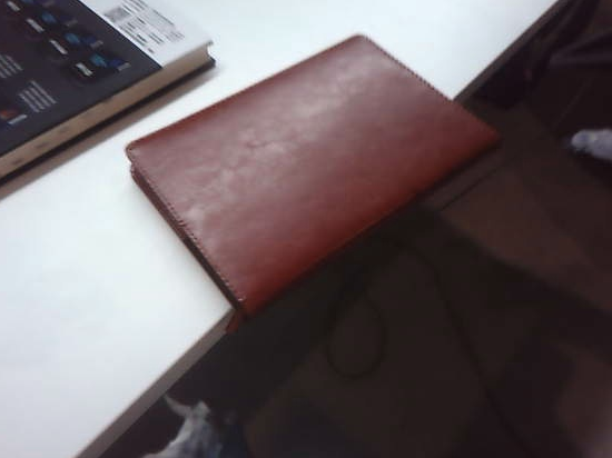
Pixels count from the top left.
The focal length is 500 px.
The arm's lateral step to align the jaws with the black book seen at (22, 68) is 174 mm to the left.
Ignoring sideways offset, the red book seen at (306, 162) is ahead of the fingertips along the approach axis by 249 mm.
Along the tool axis, the black book seen at (22, 68) sits beyond the tool tip by 322 mm.
The arm's lateral step to align the jaws with the red book seen at (306, 162) is 34 mm to the right.
